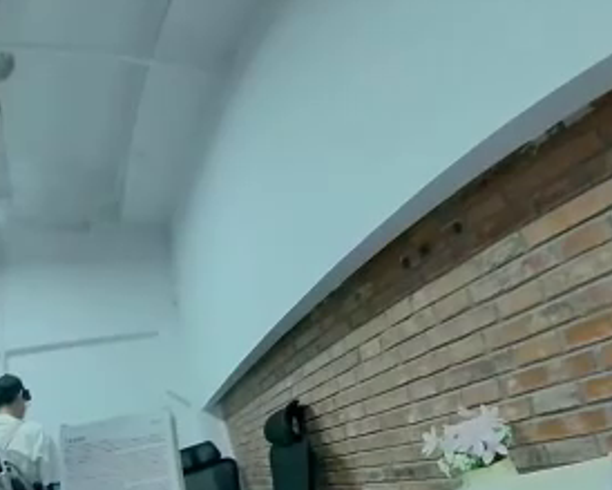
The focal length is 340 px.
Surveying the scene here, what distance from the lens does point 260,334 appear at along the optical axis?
149.6 centimetres

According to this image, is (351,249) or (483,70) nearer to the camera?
(483,70)

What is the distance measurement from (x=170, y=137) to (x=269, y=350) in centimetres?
183.0

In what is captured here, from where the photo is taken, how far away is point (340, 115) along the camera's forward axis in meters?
1.067

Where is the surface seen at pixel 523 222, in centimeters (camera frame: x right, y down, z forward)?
(45.1, -7.6, 64.4)

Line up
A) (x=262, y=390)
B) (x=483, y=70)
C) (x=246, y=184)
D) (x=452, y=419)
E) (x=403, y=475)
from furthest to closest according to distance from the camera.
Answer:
(x=262, y=390), (x=246, y=184), (x=403, y=475), (x=452, y=419), (x=483, y=70)

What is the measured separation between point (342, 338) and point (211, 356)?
4.486ft

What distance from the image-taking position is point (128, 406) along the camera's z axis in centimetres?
265.8

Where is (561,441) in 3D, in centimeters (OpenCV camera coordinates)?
(50.8, 38.3, 46.8)

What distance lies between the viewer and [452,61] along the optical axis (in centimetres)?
71.5

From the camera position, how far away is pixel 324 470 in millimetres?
1290

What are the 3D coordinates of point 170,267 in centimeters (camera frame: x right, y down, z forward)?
(-128.7, 16.5, 343.3)

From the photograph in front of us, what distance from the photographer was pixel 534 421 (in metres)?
0.533

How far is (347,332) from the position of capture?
46.08 inches

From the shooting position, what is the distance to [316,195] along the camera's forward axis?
1137 mm

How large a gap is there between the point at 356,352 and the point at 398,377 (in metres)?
0.220

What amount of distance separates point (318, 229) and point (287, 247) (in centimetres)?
22.1

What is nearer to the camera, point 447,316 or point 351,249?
point 447,316

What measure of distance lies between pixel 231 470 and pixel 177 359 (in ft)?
3.662

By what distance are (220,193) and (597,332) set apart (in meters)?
1.966

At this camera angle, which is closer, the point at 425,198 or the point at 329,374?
the point at 425,198

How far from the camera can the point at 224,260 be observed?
195.0cm

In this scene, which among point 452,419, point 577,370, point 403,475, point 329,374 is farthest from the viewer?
point 329,374
